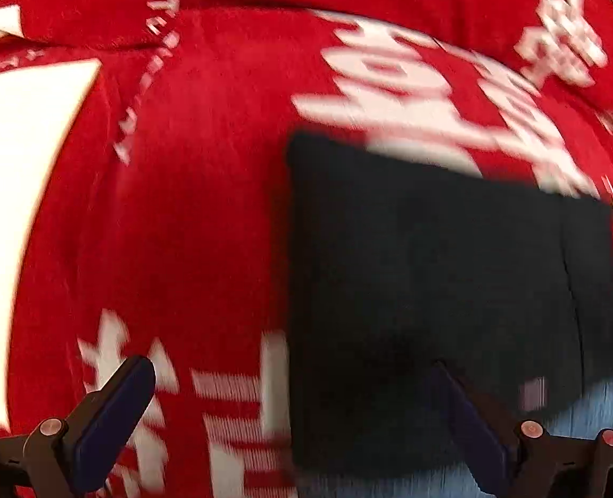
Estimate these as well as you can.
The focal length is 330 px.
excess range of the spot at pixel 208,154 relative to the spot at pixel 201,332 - 1.8 inches
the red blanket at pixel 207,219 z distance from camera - 8.4 inches
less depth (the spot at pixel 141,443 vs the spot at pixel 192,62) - the spot at pixel 141,443
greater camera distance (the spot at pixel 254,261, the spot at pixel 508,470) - the spot at pixel 254,261
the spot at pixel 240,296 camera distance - 7.8 inches
